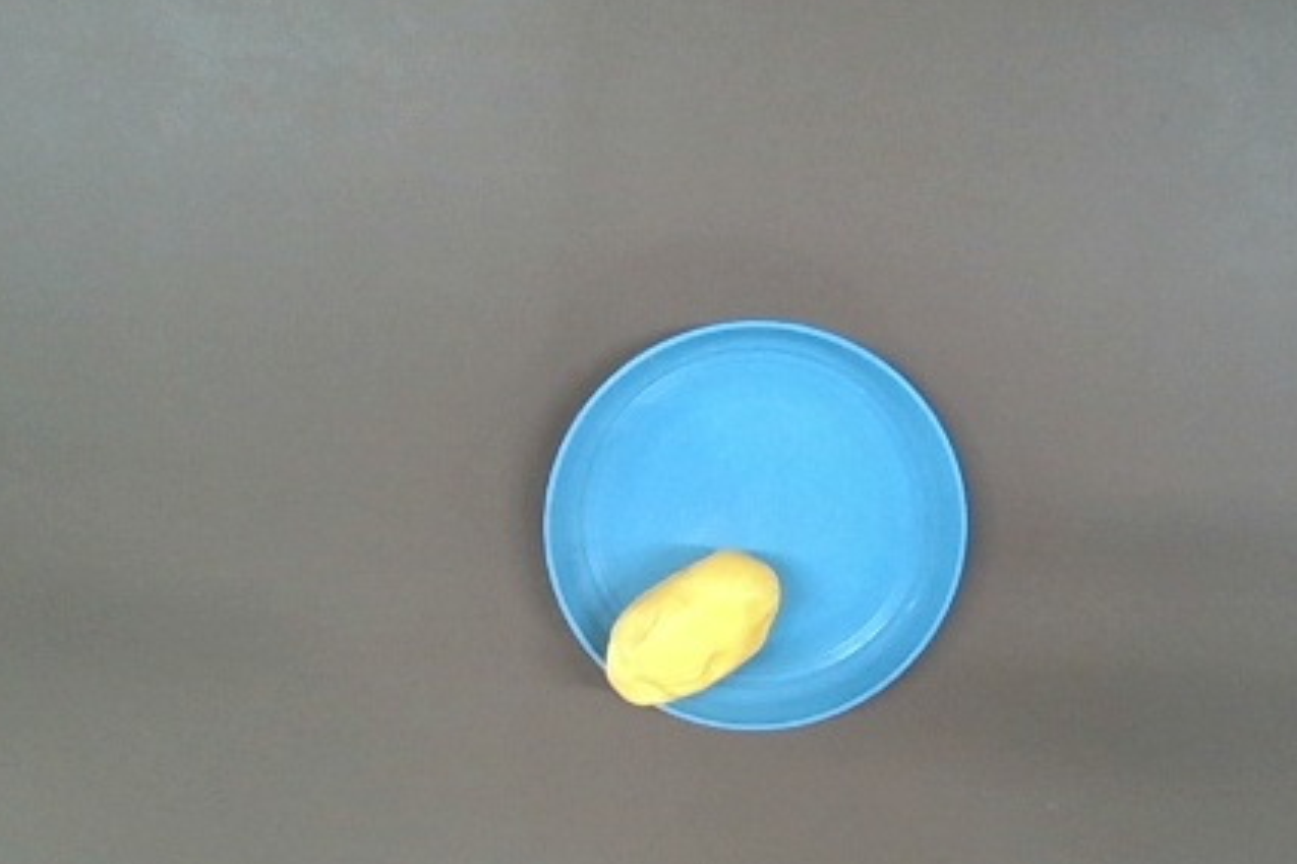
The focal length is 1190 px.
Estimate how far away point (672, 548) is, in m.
0.574
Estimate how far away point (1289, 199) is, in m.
0.543
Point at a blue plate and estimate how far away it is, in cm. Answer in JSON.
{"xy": [773, 441], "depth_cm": 56.3}
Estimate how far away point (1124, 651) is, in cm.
59.1
